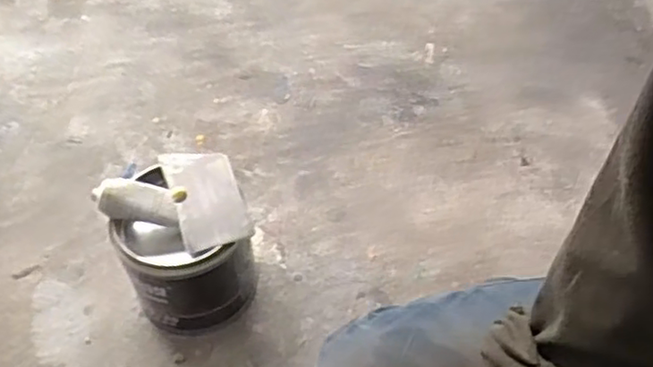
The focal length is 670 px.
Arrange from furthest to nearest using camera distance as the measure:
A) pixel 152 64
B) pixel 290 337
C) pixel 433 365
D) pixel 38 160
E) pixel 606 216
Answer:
1. pixel 152 64
2. pixel 38 160
3. pixel 290 337
4. pixel 433 365
5. pixel 606 216

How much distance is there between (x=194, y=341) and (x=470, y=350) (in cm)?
43.7

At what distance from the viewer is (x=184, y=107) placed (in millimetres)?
1053

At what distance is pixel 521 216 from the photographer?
939mm

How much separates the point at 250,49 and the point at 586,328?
86.2cm

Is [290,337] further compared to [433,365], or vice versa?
[290,337]

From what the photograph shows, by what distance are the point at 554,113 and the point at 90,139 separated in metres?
0.716

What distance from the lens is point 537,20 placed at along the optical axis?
1.177m

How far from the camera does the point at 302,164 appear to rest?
994mm

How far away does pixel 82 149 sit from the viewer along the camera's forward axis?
1001 millimetres

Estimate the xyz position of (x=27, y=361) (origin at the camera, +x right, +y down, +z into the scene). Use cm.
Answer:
(-36.2, 21.5, 81.1)

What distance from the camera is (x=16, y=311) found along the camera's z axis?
850 mm

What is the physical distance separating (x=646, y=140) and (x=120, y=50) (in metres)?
0.942

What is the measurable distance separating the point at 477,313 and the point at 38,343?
57.4 centimetres

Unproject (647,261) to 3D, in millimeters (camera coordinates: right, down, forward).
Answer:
(168, 41, 350)

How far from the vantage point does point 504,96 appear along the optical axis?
3.529ft

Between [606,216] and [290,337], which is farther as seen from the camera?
[290,337]

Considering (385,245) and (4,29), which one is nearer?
(385,245)

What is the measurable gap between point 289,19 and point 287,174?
33.8 centimetres

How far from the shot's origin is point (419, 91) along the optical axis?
1086 mm

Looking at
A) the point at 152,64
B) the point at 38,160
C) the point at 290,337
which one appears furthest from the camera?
the point at 152,64

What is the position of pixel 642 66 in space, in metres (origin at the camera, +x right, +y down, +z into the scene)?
(0.518, -0.191, 1.098)

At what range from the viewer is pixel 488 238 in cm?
91.8
